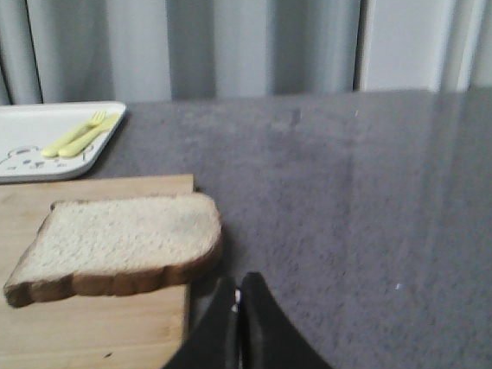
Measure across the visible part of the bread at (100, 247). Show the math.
Physical size ≈ 13.9 cm
Endpoints: (21, 256), (221, 234)
Size in the image = √((221 − 21)² + (256 − 234)²) = 201 px
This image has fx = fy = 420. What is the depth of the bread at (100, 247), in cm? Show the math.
Distance = focal length × physical size / size in the image = 420 × 13.9 / 201 = 29.0 cm
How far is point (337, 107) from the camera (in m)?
0.672
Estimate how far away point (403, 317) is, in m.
0.275
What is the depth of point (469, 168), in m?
0.460
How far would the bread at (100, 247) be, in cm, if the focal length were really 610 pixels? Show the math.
Distance = focal length × physical size / size in the image = 610 × 13.9 / 201 = 42.2 cm
